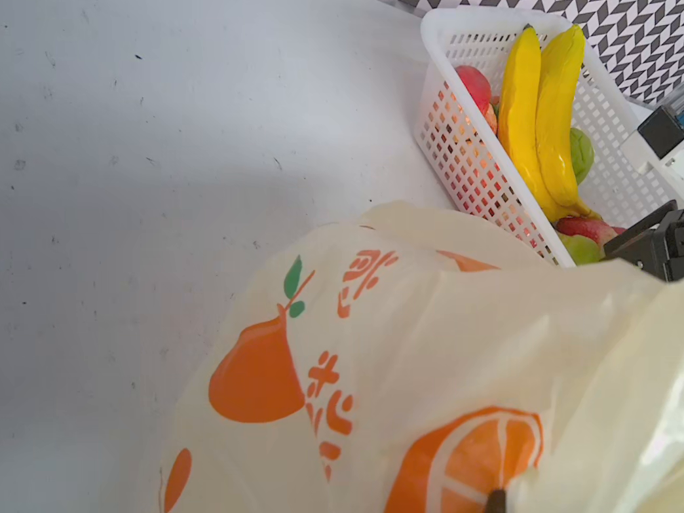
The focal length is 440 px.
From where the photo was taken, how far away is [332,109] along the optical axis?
0.427 metres

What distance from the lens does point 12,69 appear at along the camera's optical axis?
0.349 m

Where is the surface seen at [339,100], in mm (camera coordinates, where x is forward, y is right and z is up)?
(433, 2, 134)

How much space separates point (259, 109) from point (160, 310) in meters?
0.170

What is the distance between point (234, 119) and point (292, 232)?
95 millimetres

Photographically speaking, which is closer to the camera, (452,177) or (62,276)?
(62,276)

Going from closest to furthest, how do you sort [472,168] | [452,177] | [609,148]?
[472,168]
[452,177]
[609,148]

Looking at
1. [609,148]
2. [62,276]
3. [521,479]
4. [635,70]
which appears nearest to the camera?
[521,479]

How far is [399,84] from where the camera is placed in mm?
474

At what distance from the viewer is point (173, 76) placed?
38.5 centimetres

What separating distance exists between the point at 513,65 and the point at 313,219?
23.8 cm

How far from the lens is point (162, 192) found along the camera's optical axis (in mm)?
343

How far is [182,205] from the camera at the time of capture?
343 mm

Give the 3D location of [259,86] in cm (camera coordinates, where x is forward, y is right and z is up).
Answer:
(40.9, -5.9, 13.0)

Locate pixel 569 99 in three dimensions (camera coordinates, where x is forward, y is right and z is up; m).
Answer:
(0.401, 0.225, 0.151)

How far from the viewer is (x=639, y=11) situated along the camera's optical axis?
557 mm

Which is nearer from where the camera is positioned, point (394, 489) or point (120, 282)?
point (394, 489)

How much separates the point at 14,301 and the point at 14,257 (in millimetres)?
23

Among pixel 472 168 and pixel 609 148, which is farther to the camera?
pixel 609 148

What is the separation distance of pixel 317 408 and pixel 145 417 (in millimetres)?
189

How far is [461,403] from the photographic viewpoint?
8.7cm

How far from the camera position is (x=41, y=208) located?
1.044ft

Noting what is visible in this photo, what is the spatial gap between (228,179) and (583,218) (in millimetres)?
341
